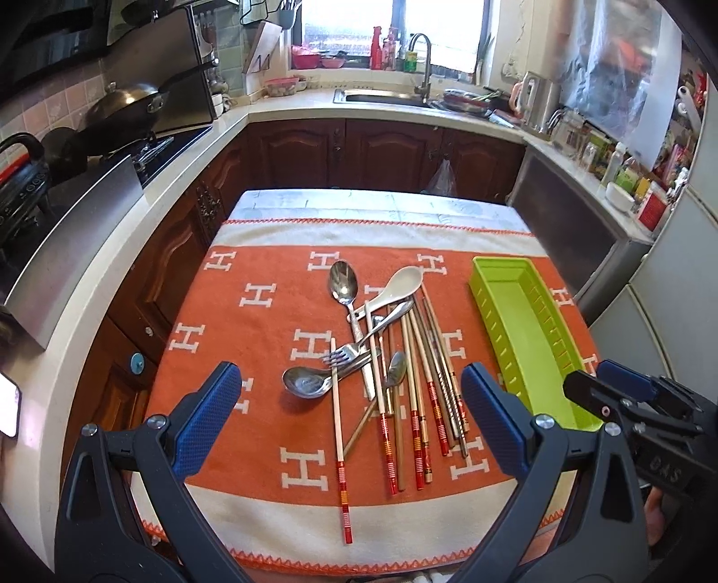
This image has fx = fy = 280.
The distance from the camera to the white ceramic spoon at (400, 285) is 39 cm.
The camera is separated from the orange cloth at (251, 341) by 33 cm.
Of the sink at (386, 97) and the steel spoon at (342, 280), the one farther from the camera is the sink.
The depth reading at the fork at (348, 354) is 31 cm.
